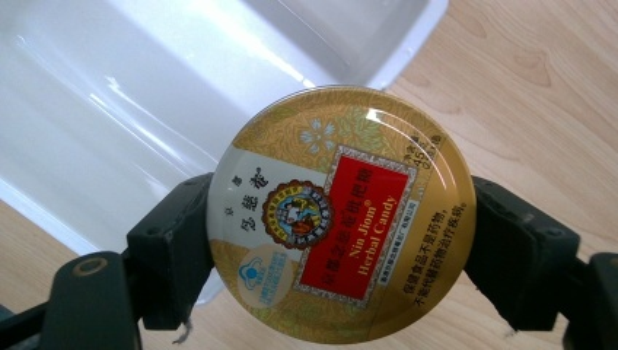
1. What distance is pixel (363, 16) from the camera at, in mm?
Maybe 243mm.
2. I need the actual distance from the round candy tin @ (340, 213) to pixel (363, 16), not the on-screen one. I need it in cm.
My estimate is 21.2cm.
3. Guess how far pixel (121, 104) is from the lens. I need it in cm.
Approximately 23.9cm.
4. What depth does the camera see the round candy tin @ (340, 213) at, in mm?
Close to 80mm.
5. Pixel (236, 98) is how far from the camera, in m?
Roughly 0.243m.
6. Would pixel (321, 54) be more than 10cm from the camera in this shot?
Yep
